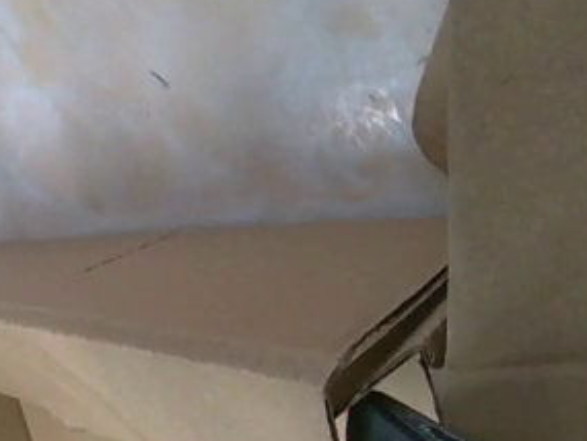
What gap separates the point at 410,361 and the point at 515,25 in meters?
0.052

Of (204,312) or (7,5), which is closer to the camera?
(204,312)

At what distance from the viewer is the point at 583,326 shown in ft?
0.418

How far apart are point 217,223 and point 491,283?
104 mm

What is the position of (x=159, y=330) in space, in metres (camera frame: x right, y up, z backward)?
(-0.025, -0.020, -0.162)

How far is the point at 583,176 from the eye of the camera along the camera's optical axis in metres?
0.124

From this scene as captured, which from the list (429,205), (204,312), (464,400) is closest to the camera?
(464,400)

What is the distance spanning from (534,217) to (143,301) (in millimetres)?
83

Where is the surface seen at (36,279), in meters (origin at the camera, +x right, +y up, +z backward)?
(-0.064, -0.014, -0.216)

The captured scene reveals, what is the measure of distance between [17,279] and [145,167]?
0.144 feet

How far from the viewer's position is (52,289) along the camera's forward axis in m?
0.203

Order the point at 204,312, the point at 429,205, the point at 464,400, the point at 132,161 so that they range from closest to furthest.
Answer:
the point at 464,400, the point at 204,312, the point at 429,205, the point at 132,161

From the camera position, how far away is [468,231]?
13.0 centimetres

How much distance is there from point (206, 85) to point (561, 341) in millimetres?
111

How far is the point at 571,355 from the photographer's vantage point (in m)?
0.128

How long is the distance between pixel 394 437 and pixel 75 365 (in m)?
0.072

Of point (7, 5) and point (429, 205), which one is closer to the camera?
point (429, 205)

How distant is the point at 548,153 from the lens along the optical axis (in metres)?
0.125

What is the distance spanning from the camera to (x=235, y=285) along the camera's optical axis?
178 mm

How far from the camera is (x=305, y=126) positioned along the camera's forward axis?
0.201 meters

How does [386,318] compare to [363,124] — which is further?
[363,124]

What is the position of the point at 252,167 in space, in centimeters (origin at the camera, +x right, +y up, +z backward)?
(-1.1, 1.2, -21.2)

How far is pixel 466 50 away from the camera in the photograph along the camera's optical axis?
0.126m
